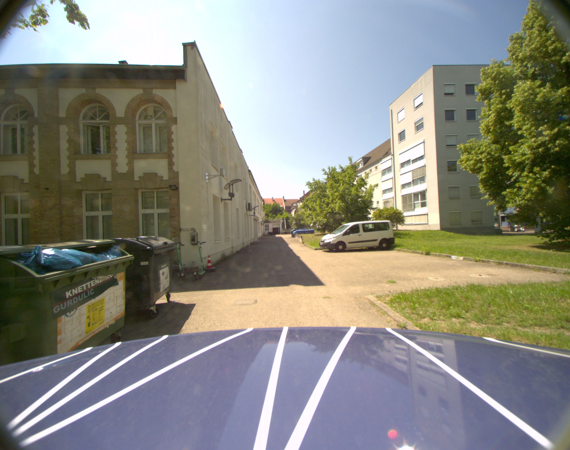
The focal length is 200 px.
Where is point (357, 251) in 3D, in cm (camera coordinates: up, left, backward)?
(-166, -497, -1395)

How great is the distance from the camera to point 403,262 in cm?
867

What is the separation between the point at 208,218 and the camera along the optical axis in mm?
8608

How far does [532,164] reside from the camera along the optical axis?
10.6 metres

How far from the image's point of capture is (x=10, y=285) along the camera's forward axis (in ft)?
5.25

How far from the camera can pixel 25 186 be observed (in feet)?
24.4

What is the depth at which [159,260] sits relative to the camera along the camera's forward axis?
369 centimetres

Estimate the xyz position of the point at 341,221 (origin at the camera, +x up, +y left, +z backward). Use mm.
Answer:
(684, -6254, -22722)

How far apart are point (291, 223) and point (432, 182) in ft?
161

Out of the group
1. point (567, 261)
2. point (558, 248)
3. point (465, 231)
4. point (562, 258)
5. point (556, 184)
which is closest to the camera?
point (567, 261)

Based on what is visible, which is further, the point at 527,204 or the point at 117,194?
the point at 527,204

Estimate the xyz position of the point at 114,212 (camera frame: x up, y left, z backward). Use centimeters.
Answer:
(55, 652, -759)

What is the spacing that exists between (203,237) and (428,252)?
419 inches

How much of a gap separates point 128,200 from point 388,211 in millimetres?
26753

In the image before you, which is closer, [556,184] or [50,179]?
[50,179]

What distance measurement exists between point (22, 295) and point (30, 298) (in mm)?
53

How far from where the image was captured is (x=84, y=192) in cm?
747

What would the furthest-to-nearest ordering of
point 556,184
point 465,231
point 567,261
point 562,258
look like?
point 465,231 → point 556,184 → point 562,258 → point 567,261

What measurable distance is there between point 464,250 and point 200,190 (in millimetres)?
13921

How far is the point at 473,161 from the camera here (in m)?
11.3

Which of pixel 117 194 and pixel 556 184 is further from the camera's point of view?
pixel 556 184

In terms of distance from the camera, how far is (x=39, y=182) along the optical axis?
7322 millimetres

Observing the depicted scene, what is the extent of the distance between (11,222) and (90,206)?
8.43 feet
